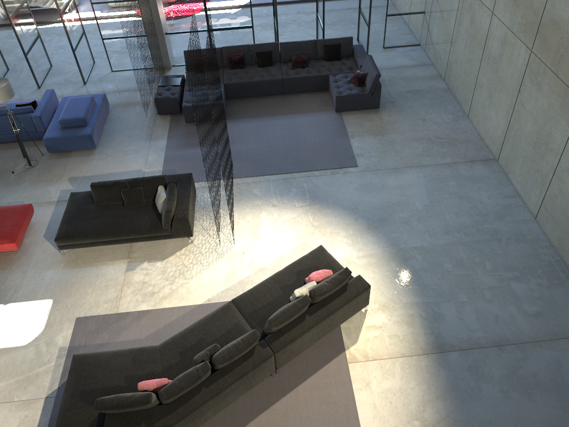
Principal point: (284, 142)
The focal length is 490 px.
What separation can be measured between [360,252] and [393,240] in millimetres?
575

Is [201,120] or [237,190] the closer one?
[201,120]

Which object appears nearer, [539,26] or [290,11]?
[539,26]

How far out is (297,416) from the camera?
5674 millimetres

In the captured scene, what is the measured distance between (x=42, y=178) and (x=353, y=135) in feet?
19.6

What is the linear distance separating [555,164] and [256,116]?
18.6ft

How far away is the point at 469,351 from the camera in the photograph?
6.19 meters

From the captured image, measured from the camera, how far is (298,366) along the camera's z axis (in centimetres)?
614

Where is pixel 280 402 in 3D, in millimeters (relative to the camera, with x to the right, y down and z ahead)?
(-43, 3099, 5802)

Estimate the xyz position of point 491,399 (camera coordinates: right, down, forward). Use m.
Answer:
(2.44, 3.03, 5.74)

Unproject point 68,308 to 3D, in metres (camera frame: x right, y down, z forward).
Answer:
(-3.07, 2.37, 6.93)

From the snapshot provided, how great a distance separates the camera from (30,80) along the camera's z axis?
1196cm

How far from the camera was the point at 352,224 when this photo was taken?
7915 millimetres

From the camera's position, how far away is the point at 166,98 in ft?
33.8

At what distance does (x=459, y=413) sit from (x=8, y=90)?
8.43 metres

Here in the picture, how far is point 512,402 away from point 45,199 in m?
7.80

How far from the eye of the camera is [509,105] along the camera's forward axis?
830cm

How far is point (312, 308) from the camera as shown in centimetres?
613

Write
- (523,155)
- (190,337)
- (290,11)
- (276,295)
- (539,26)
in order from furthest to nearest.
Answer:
1. (290,11)
2. (523,155)
3. (539,26)
4. (276,295)
5. (190,337)

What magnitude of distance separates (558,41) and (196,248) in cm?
611

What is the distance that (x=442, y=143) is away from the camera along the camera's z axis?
9.42m

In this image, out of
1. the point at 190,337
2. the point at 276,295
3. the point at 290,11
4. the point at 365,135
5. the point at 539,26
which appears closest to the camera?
the point at 190,337

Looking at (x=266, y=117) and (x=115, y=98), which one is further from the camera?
(x=115, y=98)
